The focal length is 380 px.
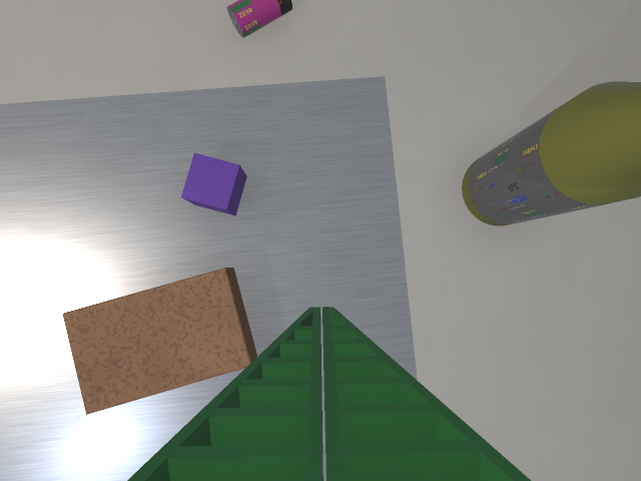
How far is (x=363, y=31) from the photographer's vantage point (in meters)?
0.34

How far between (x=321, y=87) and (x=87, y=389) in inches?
11.95

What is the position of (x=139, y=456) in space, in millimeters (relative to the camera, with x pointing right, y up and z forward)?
(-147, -175, 306)

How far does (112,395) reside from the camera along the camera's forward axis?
276mm

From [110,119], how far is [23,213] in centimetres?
10.7

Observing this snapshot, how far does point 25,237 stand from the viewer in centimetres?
31.5

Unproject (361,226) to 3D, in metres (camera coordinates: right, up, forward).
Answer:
(0.035, 0.012, 0.325)

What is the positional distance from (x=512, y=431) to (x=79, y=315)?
0.36 metres

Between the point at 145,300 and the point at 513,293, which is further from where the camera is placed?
the point at 513,293

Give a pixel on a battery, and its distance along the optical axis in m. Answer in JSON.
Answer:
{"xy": [256, 14], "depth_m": 0.313}

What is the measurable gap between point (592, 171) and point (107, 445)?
1.275 feet

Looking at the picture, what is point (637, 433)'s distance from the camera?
32.0 centimetres

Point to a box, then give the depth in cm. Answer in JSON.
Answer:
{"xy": [159, 339], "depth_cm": 28.0}

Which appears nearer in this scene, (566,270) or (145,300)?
(145,300)

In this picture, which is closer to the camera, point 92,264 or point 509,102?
point 92,264

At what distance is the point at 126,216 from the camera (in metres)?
0.32

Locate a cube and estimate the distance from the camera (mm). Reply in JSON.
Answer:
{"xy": [214, 184], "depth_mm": 287}

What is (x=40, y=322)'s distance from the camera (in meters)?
0.31

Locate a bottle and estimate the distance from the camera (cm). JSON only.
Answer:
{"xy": [563, 160], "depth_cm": 20.2}

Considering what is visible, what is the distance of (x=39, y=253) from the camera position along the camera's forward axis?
31.5cm

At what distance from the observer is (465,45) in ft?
1.12
